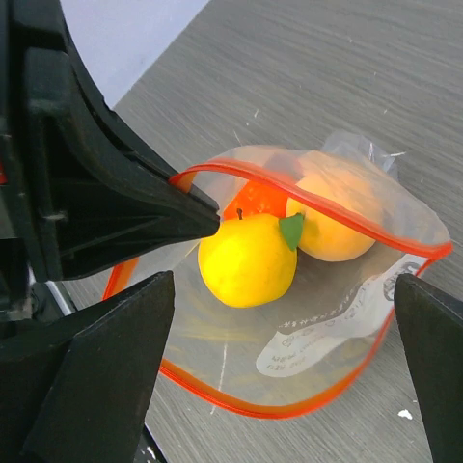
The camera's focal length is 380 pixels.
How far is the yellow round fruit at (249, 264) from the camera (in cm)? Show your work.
Actual size ≈ 6.8 cm
Opposite edges: (238, 220), (259, 304)
Size in pixels = √((259 − 238)² + (304 − 220)²) = 87 px
Depth = focal length × actual size ÷ size in pixels = 380 × 6.8 ÷ 87 = 29.7 cm
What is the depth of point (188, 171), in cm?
17.1
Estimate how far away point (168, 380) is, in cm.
38.9
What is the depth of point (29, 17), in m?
0.104
